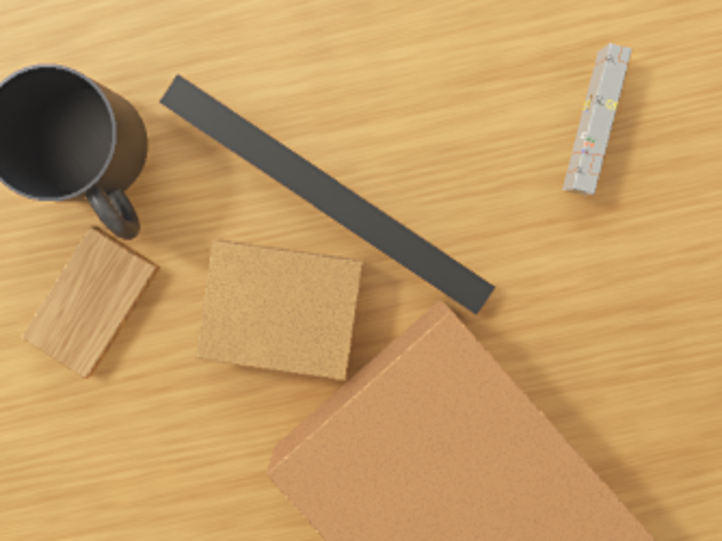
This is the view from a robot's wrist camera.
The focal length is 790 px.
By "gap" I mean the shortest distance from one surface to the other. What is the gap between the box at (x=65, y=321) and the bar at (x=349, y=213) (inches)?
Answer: 3 inches
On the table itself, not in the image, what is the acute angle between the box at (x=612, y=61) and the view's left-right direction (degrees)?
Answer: 76°
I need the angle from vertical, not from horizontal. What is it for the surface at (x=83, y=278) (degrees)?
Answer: 90°
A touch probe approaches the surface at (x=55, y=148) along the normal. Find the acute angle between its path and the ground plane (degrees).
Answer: 90°
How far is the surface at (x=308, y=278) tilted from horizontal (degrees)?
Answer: 0°
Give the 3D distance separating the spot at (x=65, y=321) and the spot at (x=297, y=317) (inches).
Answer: 5 inches
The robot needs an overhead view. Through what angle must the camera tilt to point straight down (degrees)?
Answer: 4°
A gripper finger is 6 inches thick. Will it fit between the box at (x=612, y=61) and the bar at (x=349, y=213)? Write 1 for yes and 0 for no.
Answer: 0
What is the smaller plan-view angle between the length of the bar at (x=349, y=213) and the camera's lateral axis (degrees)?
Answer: 34°
